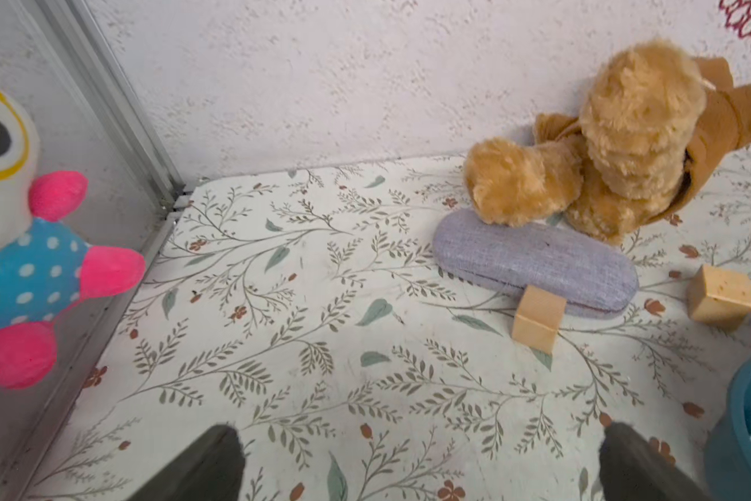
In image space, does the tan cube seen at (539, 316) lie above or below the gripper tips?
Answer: Above.
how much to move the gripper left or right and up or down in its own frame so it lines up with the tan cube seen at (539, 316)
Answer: Right 7.4 cm / down 7.9 cm.
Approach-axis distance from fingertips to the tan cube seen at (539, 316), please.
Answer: 14.1 cm.
